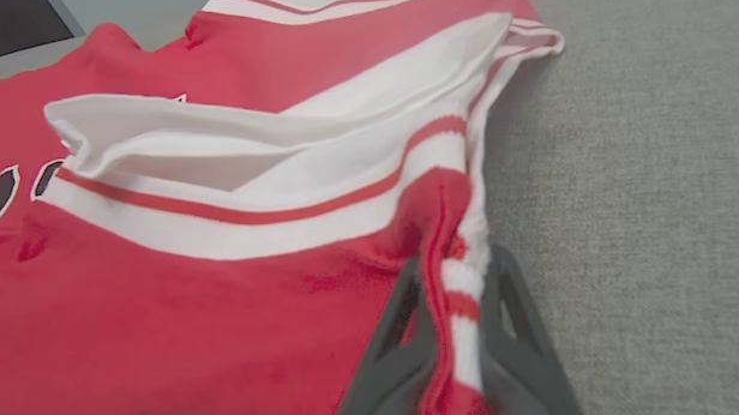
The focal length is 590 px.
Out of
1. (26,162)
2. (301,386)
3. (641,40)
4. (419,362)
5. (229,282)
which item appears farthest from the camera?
(26,162)

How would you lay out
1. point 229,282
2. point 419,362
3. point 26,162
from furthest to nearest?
point 26,162
point 229,282
point 419,362

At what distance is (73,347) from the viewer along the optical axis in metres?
0.158

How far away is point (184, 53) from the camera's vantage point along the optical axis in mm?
291

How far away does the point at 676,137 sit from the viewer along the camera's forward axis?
0.492 feet

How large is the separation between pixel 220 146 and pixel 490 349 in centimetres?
10.4

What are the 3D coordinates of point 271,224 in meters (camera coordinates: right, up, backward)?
(-0.024, -0.004, -0.151)

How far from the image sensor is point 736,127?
0.145 metres

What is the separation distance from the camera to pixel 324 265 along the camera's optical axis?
14.0cm

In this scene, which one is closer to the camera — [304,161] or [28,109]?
[304,161]

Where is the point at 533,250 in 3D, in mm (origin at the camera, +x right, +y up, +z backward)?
(40, -10, -141)

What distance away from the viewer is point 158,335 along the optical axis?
0.491 ft

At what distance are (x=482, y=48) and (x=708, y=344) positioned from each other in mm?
94

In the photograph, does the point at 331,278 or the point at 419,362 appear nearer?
the point at 419,362

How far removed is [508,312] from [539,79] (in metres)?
0.125

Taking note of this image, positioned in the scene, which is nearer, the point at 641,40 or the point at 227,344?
the point at 227,344

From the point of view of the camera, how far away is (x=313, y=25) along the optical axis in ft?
0.841

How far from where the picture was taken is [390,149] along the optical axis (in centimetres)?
14.5

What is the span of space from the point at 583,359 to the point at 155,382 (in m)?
0.094

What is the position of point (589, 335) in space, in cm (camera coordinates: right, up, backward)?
(4.7, -2.7, -12.1)

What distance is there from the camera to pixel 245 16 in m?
0.280

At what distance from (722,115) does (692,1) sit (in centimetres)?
6.9
